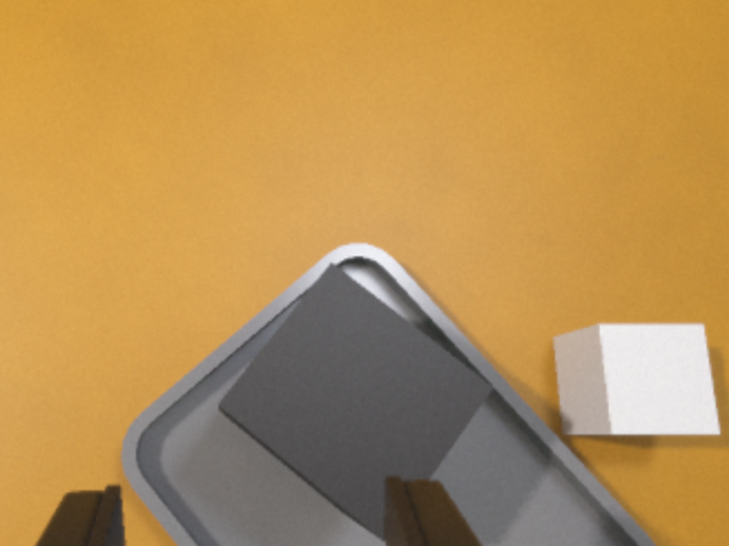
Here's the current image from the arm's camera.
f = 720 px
What distance separates the spot at pixel (161, 462) from the camera?
about 7.7 inches
What distance separates the block at (636, 379) from the camera?
about 7.8 inches
What distance separates the spot at pixel (464, 393) from the camera?
about 6.2 inches
What distance separates the spot at pixel (520, 317) from the camera?
about 8.9 inches
What distance separates the spot at pixel (542, 284) from the camera?
about 9.1 inches
What distance separates the spot at pixel (261, 451) from the camera?
about 7.9 inches
Is the spot at pixel (382, 192) nearer the camera than the spot at pixel (250, 504), or is it the reverse?
the spot at pixel (250, 504)
What's the straight distance from the spot at pixel (464, 393) over to the block at (636, 379)?
about 2.5 inches
